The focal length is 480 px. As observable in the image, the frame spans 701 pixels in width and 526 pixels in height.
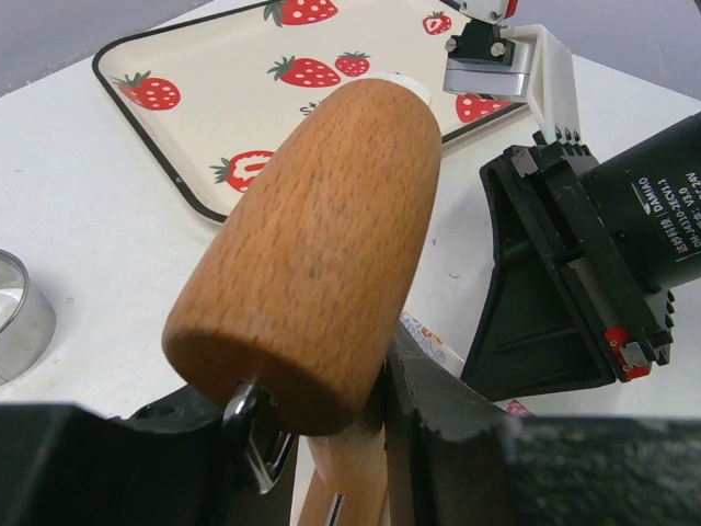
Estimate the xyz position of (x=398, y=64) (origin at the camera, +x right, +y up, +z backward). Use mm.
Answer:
(45, 185, -442)

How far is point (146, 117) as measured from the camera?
37.6 centimetres

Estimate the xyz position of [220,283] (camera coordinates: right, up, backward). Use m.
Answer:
(-0.019, -0.003, -0.068)

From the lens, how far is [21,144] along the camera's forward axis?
358 mm

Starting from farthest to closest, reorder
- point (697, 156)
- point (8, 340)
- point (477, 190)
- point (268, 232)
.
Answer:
point (477, 190), point (8, 340), point (697, 156), point (268, 232)

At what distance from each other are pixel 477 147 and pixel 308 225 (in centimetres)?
33.5

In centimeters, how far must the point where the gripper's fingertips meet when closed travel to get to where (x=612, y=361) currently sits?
10.4

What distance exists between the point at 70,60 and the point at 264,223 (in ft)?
1.548

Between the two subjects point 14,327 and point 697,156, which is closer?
point 697,156

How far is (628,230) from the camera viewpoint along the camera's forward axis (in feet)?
0.547

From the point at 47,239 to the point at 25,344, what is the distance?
0.087 metres

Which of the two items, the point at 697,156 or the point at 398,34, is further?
the point at 398,34

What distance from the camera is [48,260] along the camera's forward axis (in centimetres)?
29.4

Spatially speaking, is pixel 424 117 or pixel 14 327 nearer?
pixel 424 117

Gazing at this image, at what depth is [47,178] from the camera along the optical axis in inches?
13.27

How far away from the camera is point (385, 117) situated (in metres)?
0.088

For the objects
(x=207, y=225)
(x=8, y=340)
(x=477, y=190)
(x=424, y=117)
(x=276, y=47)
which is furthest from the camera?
(x=276, y=47)

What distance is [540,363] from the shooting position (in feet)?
0.662

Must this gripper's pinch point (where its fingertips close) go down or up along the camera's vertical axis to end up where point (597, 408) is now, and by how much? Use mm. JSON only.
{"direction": "down", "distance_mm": 59}

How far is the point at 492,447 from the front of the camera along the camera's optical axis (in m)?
0.032

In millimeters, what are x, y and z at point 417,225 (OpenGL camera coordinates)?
(12, 7, -84)

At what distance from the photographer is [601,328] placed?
0.566 ft

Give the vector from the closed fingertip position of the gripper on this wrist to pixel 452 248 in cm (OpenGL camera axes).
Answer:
(7.0, 2.9, -16.2)

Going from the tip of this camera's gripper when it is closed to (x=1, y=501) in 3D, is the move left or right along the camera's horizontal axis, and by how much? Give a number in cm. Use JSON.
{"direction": "left", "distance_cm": 2.0}

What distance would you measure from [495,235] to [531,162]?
0.123 ft

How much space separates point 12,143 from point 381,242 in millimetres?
393

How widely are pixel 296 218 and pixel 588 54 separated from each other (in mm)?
561
